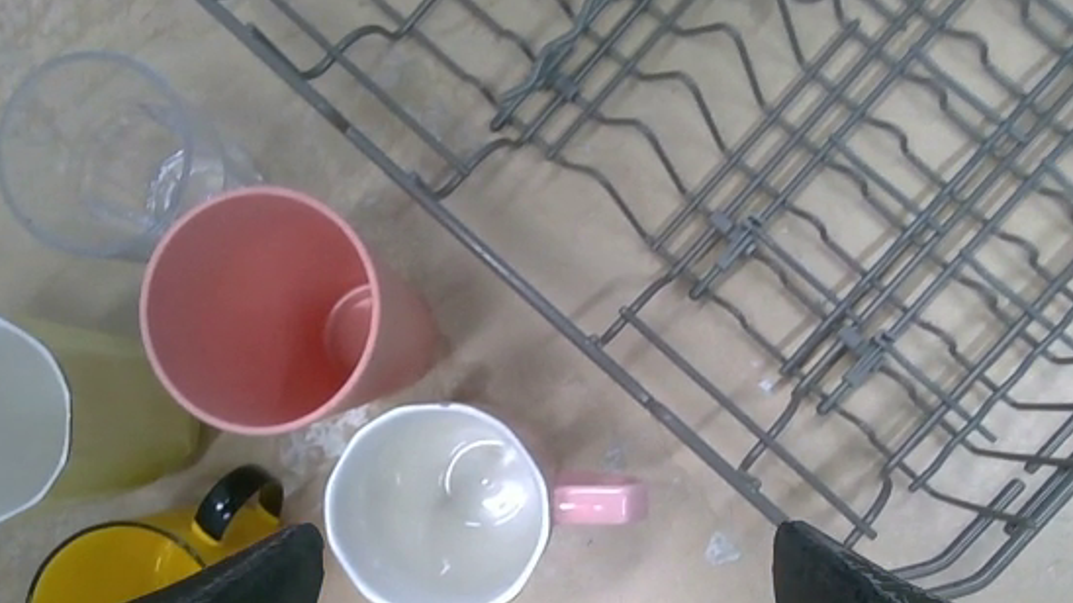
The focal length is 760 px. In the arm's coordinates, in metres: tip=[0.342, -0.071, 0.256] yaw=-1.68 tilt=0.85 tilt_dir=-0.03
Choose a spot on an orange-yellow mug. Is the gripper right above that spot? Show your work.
Orange-yellow mug: at (118, 574)
Spot straight below the gripper: (593, 487)
Offset right in the image: about -0.232 m
Offset up in the image: about -0.049 m
Image right, in the arm's axes = (cos(yaw), sin(yaw)) = (cos(-1.68), sin(-1.68)) = (-0.109, -0.994)
Image up, in the arm's axes = (-sin(yaw), cos(yaw)) = (0.994, -0.109)
Move = offset right * image right + offset up * image up = -0.232 * (-0.109, -0.994) + (-0.049) * (0.994, -0.109) = (-0.023, 0.236) m
New position = tip + move = (0.342, -0.071) + (-0.023, 0.236) = (0.319, 0.165) m
Length of the move = sqrt((-0.023)^2 + 0.236^2) = 0.237 m
Lined up (within 0.02 m)? 0.237 >= 0.02, so no
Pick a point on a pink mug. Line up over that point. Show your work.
Pink mug: at (437, 511)
Spot straight below the gripper: (593, 487)
Offset right in the image: about -0.086 m
Offset up in the image: about -0.021 m
Image right, in the arm's axes = (cos(yaw), sin(yaw)) = (cos(-1.68), sin(-1.68)) = (-0.109, -0.994)
Image up, in the arm's axes = (-sin(yaw), cos(yaw)) = (0.994, -0.109)
Move = offset right * image right + offset up * image up = -0.086 * (-0.109, -0.994) + (-0.021) * (0.994, -0.109) = (-0.012, 0.088) m
New position = tip + move = (0.342, -0.071) + (-0.012, 0.088) = (0.330, 0.017) m
Length of the move = sqrt((-0.012)^2 + 0.088^2) = 0.089 m
Lined up to begin with (within 0.02 m)? 0.089 >= 0.02, so no
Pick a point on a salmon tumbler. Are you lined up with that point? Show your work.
Salmon tumbler: at (255, 310)
Spot straight below the gripper: (593, 487)
Offset right in the image: about -0.149 m
Offset up in the image: about 0.073 m
Image right, in the arm's axes = (cos(yaw), sin(yaw)) = (cos(-1.68), sin(-1.68)) = (-0.109, -0.994)
Image up, in the arm's axes = (-sin(yaw), cos(yaw)) = (0.994, -0.109)
Move = offset right * image right + offset up * image up = -0.149 * (-0.109, -0.994) + 0.073 * (0.994, -0.109) = (0.089, 0.140) m
New position = tip + move = (0.342, -0.071) + (0.089, 0.140) = (0.431, 0.069) m
Length of the move = sqrt(0.089^2 + 0.140^2) = 0.166 m
Lined up (within 0.02 m)? 0.166 >= 0.02, so no
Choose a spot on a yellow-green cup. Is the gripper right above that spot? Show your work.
Yellow-green cup: at (10, 417)
Spot straight below the gripper: (593, 487)
Offset right in the image: about -0.241 m
Offset up in the image: about 0.027 m
Image right, in the arm's axes = (cos(yaw), sin(yaw)) = (cos(-1.68), sin(-1.68)) = (-0.109, -0.994)
Image up, in the arm's axes = (-sin(yaw), cos(yaw)) = (0.994, -0.109)
Move = offset right * image right + offset up * image up = -0.241 * (-0.109, -0.994) + 0.027 * (0.994, -0.109) = (0.053, 0.237) m
New position = tip + move = (0.342, -0.071) + (0.053, 0.237) = (0.395, 0.166) m
Length of the move = sqrt(0.053^2 + 0.237^2) = 0.243 m
Lined up (within 0.02 m)? 0.243 >= 0.02, so no
